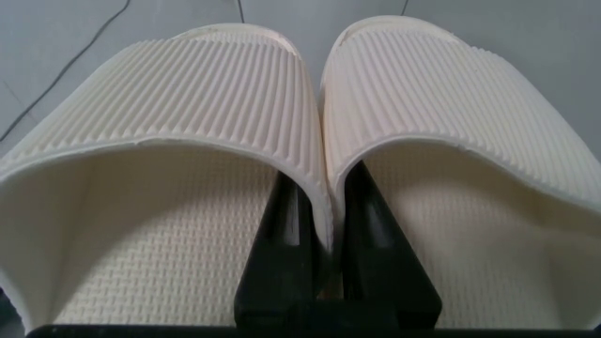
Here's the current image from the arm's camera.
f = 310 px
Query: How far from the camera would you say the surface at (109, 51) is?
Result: 38.5 inches
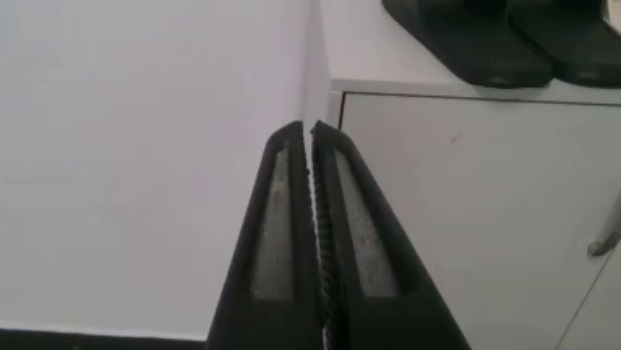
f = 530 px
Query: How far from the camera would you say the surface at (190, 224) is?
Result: 34.4 inches
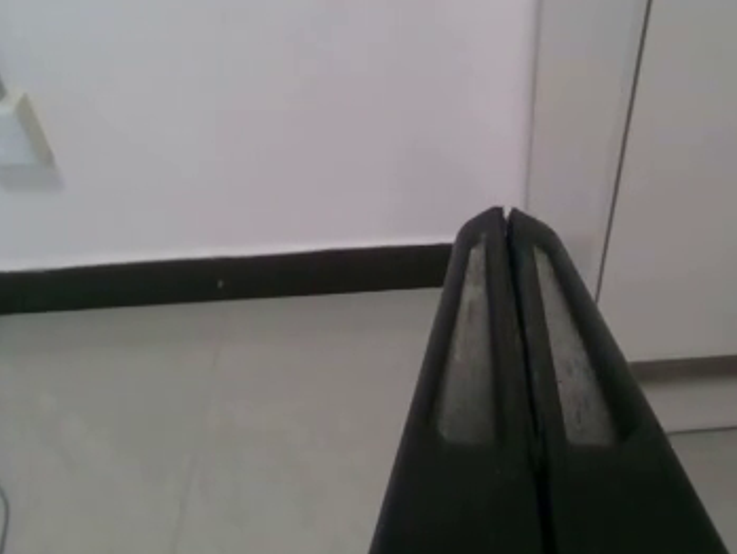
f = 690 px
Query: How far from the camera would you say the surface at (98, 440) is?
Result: 34.1 inches
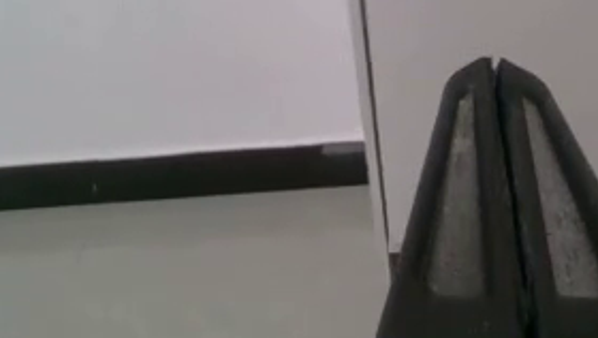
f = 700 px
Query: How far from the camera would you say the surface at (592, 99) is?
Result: 24.8 inches
